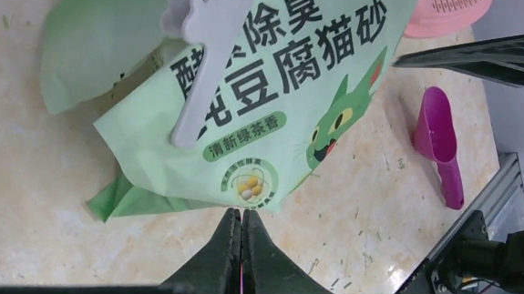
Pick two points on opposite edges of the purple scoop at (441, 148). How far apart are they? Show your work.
Physical span ≈ 5.9 cm
Endpoints: (418, 152), (457, 146)
Span in pixels = √((457 − 418)² + (152 − 146)²) = 39 px
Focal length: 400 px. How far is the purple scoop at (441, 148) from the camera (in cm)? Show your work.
Distance = focal length × physical span / span in pixels = 400 × 5.9 / 39 = 60.5 cm
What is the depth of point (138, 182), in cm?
22.6
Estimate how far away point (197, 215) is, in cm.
35.8
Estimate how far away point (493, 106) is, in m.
0.803
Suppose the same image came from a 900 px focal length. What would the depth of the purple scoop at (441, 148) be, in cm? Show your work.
Distance = focal length × physical span / span in pixels = 900 × 5.9 / 39 = 136.2 cm
